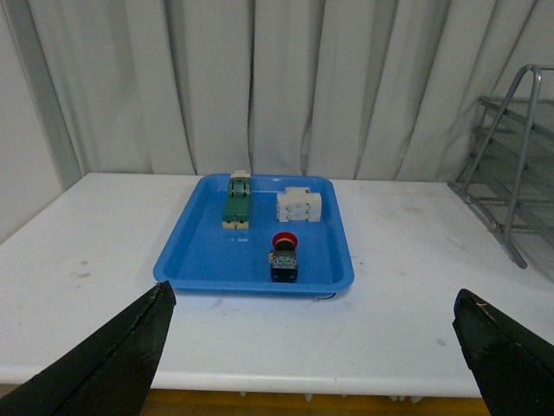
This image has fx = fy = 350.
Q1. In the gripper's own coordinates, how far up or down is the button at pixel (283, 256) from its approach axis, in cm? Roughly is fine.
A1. Shift 22 centimetres down.

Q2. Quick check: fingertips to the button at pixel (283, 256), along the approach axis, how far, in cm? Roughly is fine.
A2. Around 30 centimetres to go.

